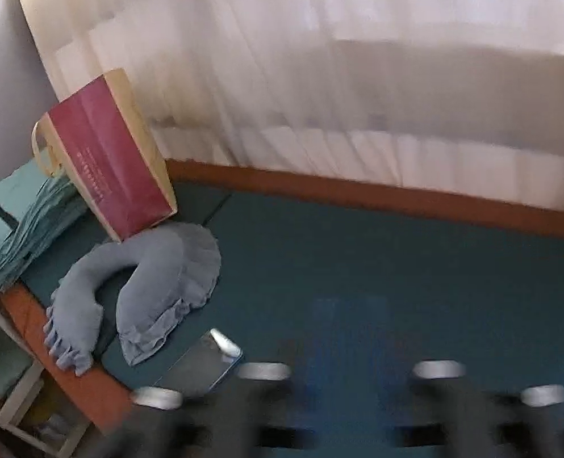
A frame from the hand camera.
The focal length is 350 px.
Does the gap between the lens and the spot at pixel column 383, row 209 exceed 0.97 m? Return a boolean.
False
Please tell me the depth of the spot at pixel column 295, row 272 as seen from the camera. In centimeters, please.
Roughly 58.4 cm.
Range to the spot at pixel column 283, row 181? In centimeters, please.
It's about 81.1 cm away.
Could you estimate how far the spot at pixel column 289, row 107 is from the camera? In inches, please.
I'd estimate 27.5 in.
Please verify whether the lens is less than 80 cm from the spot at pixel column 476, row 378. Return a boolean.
True
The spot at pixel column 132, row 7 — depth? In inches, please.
Roughly 27.1 in.
